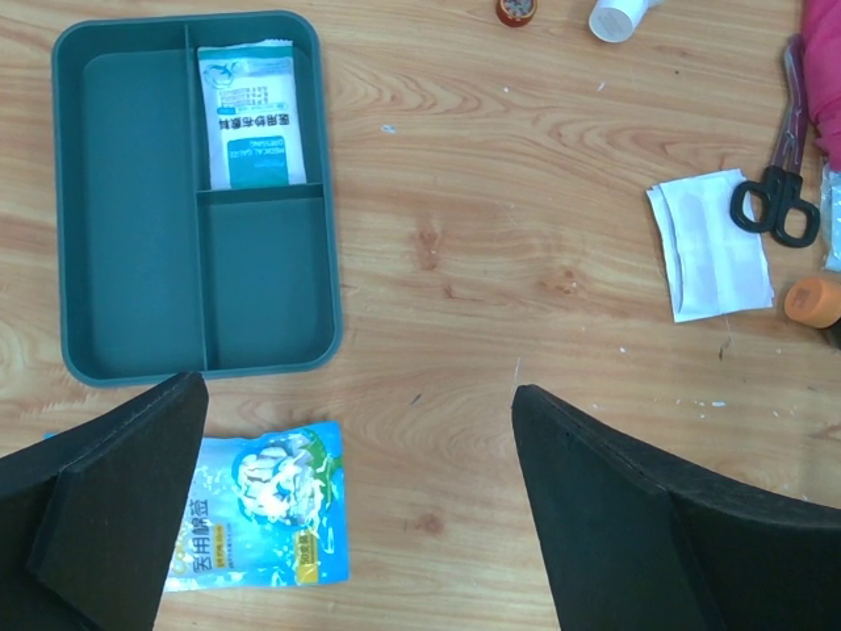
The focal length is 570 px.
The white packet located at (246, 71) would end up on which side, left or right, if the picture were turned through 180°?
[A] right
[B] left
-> [A]
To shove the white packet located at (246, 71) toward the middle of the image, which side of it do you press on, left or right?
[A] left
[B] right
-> [A]
